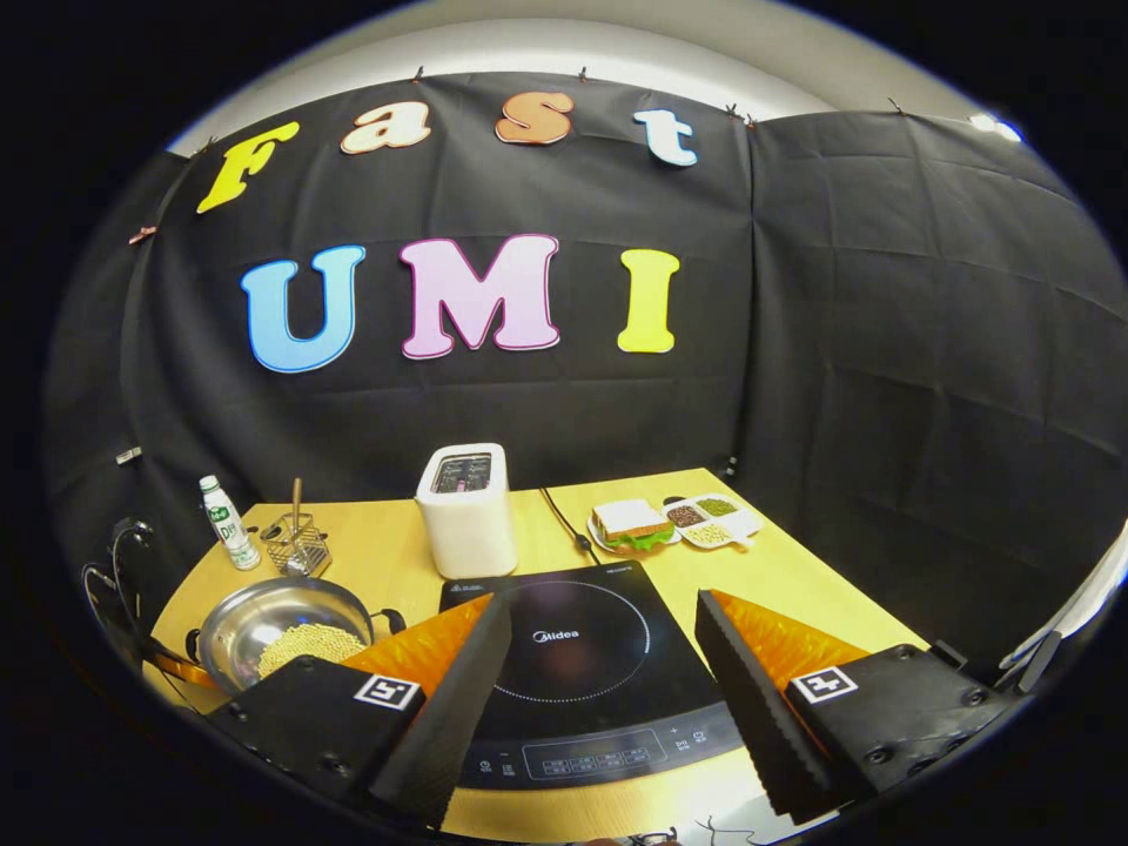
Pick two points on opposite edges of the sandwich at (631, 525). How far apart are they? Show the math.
Physical size: about 12.0 cm
Edges: (595, 527), (671, 523)
Apparent size = sqrt((671 - 595)^2 + (527 - 523)^2) = 76 px
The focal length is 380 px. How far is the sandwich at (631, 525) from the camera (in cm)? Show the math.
Depth = focal length * physical size / apparent size = 380 * 12.0 / 76 = 60.0 cm
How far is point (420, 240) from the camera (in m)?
0.672
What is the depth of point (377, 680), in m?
0.063
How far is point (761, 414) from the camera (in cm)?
103.6
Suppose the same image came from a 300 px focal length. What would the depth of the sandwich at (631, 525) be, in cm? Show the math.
Depth = focal length * physical size / apparent size = 300 * 12.0 / 76 = 47.4 cm
